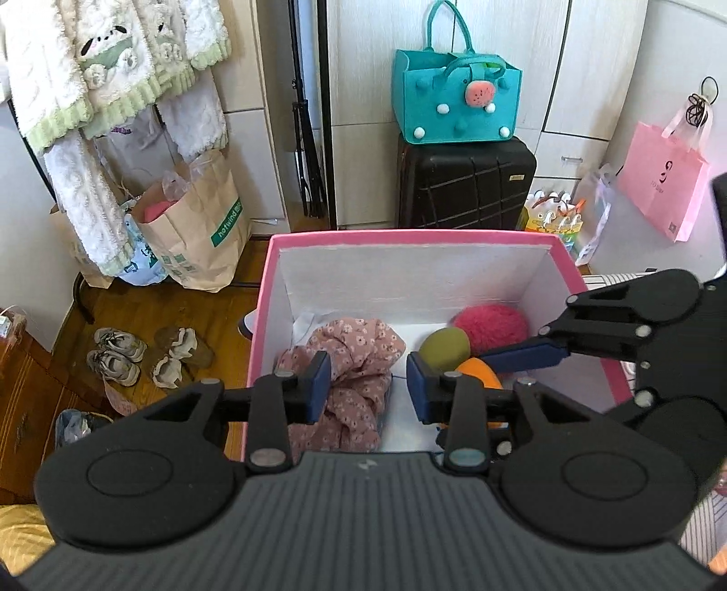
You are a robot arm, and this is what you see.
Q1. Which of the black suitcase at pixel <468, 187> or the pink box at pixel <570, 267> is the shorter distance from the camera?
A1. pink box

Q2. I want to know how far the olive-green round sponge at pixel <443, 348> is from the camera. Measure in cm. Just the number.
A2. 23.9

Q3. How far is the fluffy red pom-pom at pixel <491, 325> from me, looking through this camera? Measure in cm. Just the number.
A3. 25.2

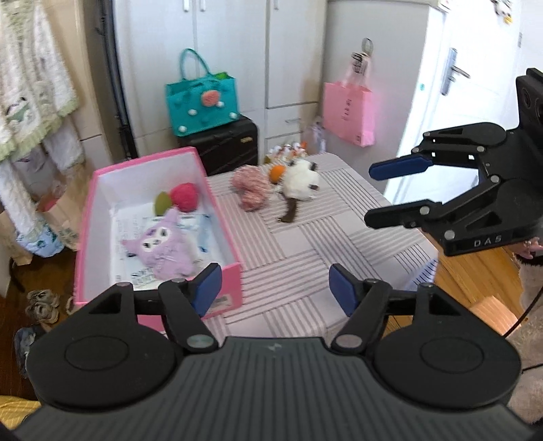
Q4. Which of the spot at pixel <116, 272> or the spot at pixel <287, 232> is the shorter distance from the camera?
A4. spot at pixel <116, 272>

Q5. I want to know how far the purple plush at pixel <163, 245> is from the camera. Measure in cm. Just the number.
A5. 33.3

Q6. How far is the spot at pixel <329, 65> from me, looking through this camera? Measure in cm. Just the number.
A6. 122.1

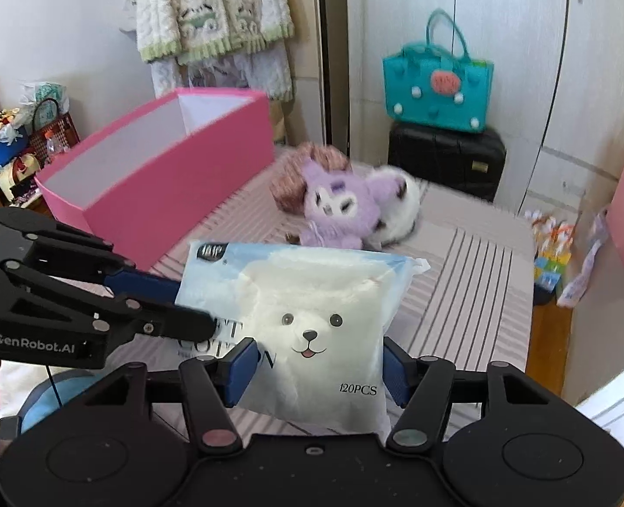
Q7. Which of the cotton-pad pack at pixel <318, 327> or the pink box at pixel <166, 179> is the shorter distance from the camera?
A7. cotton-pad pack

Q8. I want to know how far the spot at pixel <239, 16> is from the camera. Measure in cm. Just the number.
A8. 87.6

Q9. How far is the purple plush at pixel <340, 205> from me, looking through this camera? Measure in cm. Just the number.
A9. 28.0

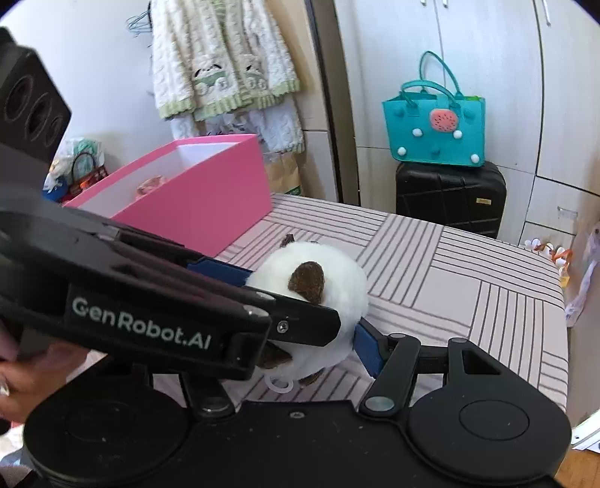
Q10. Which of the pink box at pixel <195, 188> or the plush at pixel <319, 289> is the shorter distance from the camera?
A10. plush

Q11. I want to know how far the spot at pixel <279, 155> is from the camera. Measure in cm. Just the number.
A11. 117.2

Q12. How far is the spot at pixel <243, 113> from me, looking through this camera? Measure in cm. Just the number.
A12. 122.4

